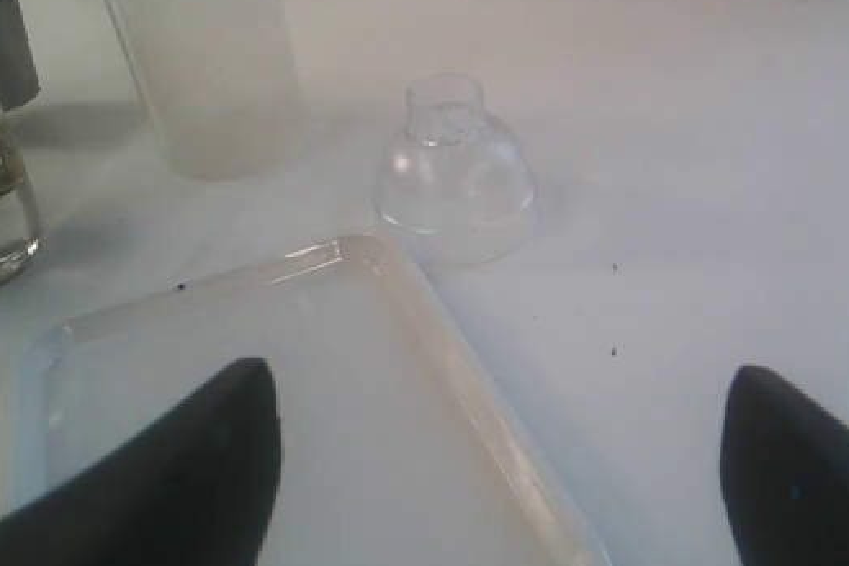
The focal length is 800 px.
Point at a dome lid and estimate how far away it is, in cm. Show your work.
Location: (455, 180)
Endpoints: (406, 116), (501, 255)
Span in the image = √((501 − 406)² + (255 − 116)²) = 168 px
True span ≈ 8.4 cm
Distance from the camera = focal length × true span / span in the image = 800 × 8.4 / 168 = 40.0 cm
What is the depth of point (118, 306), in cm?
37.9
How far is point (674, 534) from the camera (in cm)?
27.5
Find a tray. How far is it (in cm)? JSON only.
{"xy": [517, 468], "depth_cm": 29.6}
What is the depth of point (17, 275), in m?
0.418
